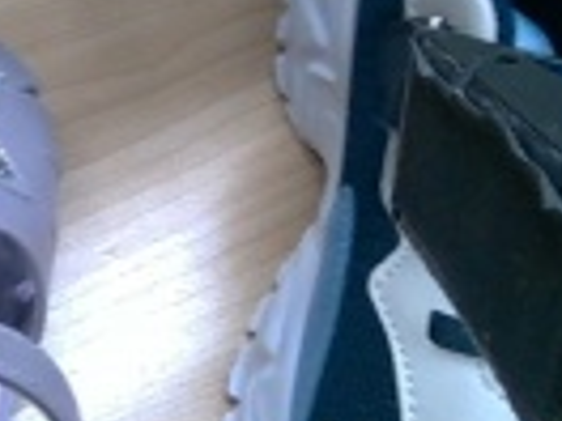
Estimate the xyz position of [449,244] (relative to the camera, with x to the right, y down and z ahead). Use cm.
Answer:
(1.8, 0.3, 10.7)

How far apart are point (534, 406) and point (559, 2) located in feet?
0.55

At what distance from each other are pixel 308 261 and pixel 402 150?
100 millimetres

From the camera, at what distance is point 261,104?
272 mm

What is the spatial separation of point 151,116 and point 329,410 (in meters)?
0.10

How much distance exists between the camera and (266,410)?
206mm

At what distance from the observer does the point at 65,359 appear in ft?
0.71

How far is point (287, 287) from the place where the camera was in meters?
0.22

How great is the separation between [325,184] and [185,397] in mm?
63

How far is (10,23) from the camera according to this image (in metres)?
0.26

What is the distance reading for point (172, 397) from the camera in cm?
22.1

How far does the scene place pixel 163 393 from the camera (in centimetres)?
22.1

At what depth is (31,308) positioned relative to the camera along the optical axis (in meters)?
0.19

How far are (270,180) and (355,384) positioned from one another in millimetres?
86

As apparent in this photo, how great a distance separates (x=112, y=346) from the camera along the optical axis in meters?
0.22

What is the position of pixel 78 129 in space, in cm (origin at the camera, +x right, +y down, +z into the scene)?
(-5.5, -2.2, 24.8)

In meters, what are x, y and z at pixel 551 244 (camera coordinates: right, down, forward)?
(0.023, 0.003, 0.088)
